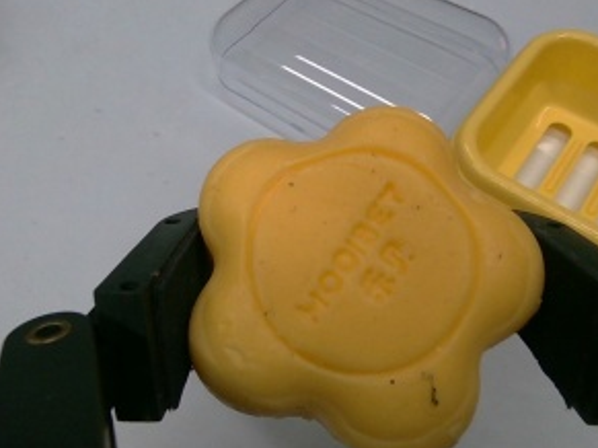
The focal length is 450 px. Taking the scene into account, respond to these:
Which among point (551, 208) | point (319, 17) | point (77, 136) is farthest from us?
point (319, 17)

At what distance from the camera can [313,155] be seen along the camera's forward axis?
7.4 cm

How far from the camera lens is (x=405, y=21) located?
0.794 feet

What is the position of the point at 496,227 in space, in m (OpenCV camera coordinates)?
(0.032, 0.000, 0.070)

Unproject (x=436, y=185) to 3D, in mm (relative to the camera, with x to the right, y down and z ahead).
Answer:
(22, -6, 70)

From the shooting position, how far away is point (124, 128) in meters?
0.222

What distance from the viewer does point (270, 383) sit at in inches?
2.59

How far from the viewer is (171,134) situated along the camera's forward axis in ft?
0.713

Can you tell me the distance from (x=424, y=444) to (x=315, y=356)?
20mm

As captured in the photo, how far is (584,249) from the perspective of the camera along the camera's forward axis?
0.250 feet

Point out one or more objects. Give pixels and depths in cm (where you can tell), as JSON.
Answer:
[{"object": "flower-shaped orange soap", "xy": [366, 284], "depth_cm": 6.8}, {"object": "clear plastic lid", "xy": [360, 52]}]

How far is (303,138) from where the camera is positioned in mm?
209

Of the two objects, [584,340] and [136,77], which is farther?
[136,77]

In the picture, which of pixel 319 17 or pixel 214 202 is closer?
pixel 214 202

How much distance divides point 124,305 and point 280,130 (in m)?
0.158

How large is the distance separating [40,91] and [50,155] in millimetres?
46

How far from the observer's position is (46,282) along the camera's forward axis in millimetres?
186

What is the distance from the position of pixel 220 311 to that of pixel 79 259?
144 mm
